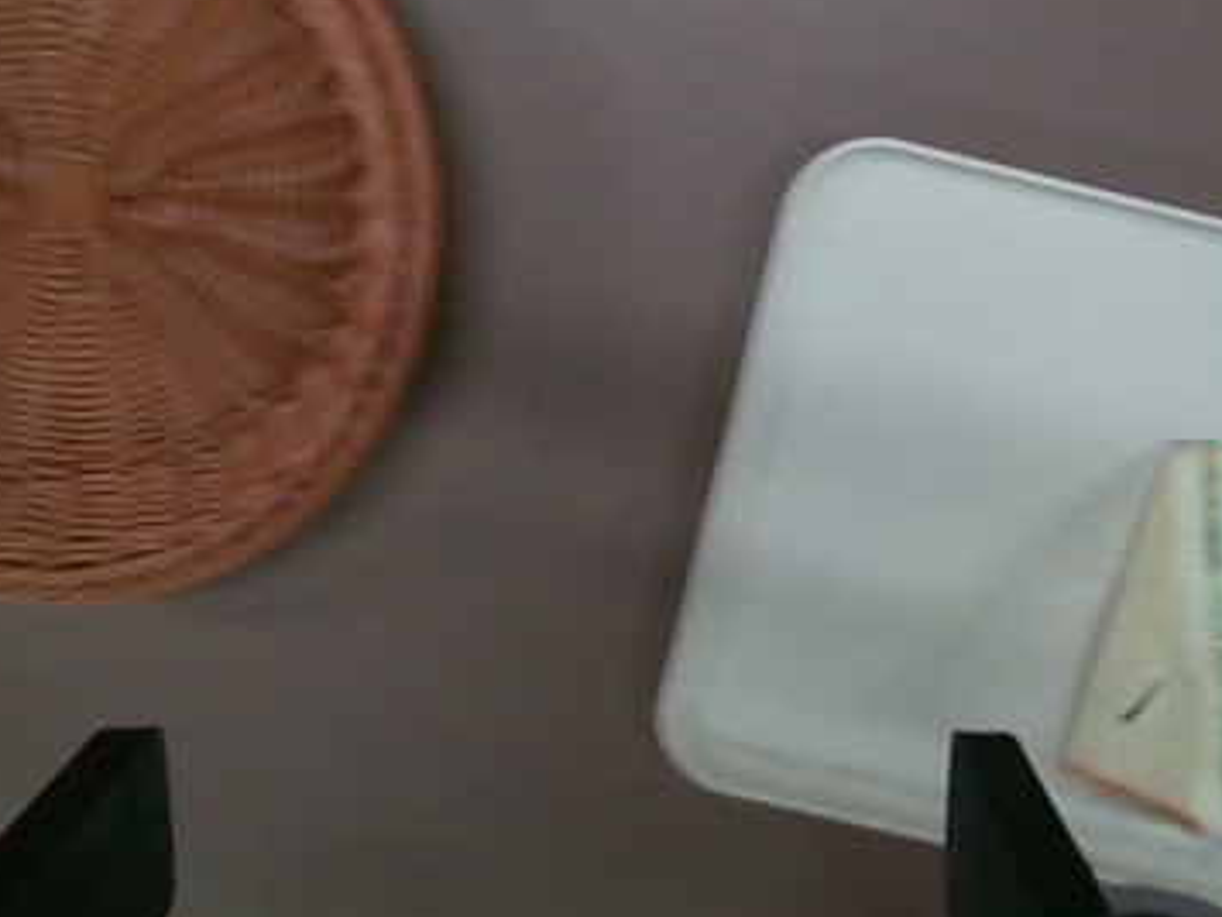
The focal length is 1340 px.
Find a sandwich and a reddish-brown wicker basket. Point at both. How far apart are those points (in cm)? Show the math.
Sandwich: pixel (1216, 637), depth ≈ 45.7 cm
Reddish-brown wicker basket: pixel (29, 187), depth ≈ 50.3 cm
Difference in the image plane ≈ 46.0 cm
Depth difference = 50.3 - 45.7 = 4.6 cm
Straight-line distance = √(difference in the image plane² + depth difference²) = √(46.0² + 4.6²) = 46.2 cm
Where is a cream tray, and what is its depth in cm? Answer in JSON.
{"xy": [1004, 410], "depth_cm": 50.8}
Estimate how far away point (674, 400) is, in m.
0.515
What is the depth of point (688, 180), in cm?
50.1
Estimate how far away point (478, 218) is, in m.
0.507
